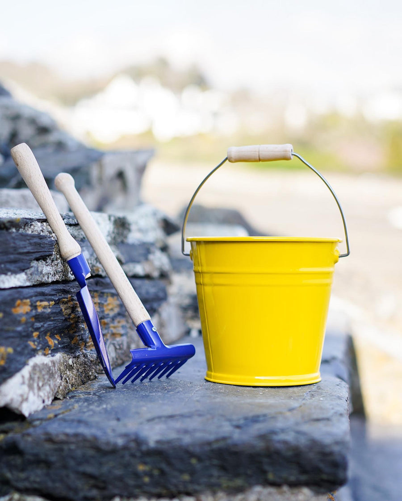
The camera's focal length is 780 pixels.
* **width (the curved wire handle at pixel (304, 163)) (inches):** 5.8
* **physical length of the wooden handle grip at pixel (102, 249) (inches):** 6.2
* **longest side of the blue rake at pixel (130, 298) (inches):** 8.4
* **real length of the garden tool at pixel (65, 247) (inches):** 9.1
* **breadth of the yellow bucket at pixel (264, 303) (inches):** 4.8
